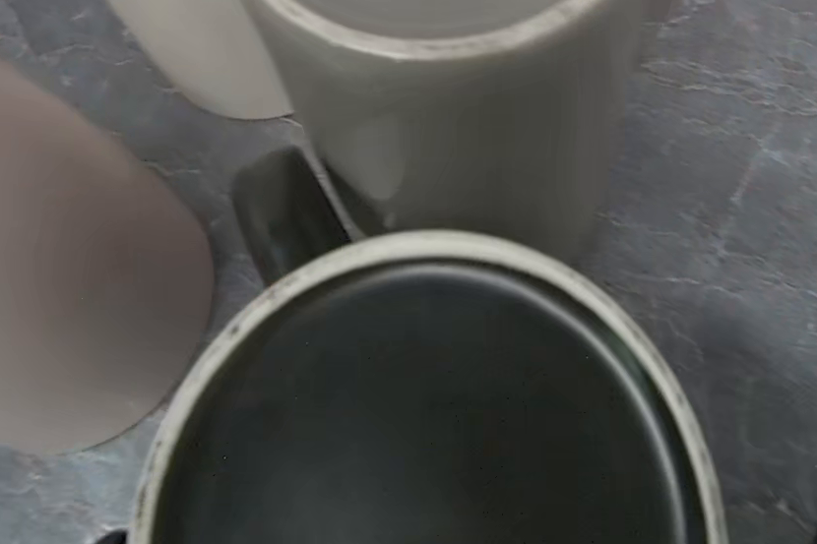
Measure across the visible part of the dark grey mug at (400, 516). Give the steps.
Real span ≈ 7.6 cm
Edges: (135, 516), (723, 516)
Apparent span = 723 − 135 = 588 px
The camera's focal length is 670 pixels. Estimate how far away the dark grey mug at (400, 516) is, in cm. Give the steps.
Depth = focal length × real span ÷ apparent span = 670 × 7.6 ÷ 588 = 8.7 cm
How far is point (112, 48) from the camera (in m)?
0.243
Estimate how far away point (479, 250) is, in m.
0.095
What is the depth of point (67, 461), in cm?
18.6
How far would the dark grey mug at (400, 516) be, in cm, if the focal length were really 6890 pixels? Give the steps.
Depth = focal length × real span ÷ apparent span = 6890 × 7.6 ÷ 588 = 89.1 cm
